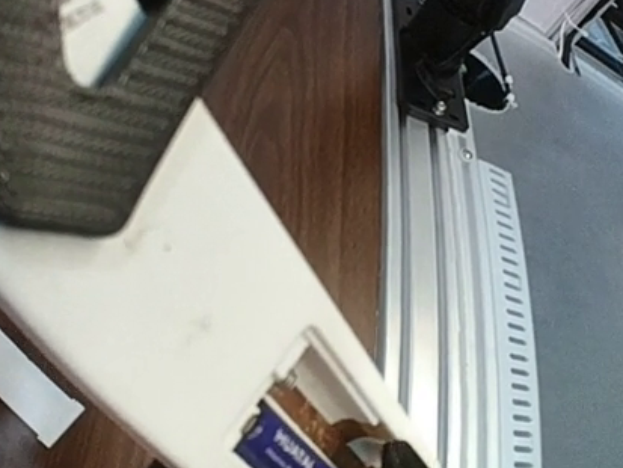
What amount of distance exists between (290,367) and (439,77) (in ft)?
1.380

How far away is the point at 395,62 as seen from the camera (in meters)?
0.447

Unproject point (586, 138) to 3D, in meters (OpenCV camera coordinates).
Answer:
(0.328, -0.109, 0.539)

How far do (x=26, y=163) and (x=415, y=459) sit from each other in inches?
3.02

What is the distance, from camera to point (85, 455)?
20.5cm

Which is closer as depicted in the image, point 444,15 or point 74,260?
point 74,260

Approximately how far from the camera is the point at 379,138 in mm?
387

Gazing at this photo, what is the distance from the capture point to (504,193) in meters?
0.416

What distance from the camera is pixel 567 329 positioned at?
370mm

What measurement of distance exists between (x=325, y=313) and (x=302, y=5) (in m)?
0.428

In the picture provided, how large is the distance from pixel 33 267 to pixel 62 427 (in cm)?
20.0

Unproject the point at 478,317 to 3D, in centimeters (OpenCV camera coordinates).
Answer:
(11.6, 5.9, 33.7)

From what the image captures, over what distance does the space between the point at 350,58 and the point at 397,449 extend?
39.1 centimetres

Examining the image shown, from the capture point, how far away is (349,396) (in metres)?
0.084

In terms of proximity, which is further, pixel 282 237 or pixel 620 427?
pixel 620 427

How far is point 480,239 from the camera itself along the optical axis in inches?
14.79

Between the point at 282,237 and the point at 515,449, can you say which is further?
the point at 515,449

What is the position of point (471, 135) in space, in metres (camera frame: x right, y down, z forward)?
(0.145, -0.088, 0.439)

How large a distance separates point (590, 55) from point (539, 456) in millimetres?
671

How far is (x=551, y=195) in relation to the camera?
0.448 meters

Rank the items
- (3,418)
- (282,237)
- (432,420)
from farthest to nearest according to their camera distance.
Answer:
(432,420), (3,418), (282,237)

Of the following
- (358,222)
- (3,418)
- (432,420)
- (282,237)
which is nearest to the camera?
(282,237)

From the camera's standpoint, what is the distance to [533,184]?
44.2 centimetres
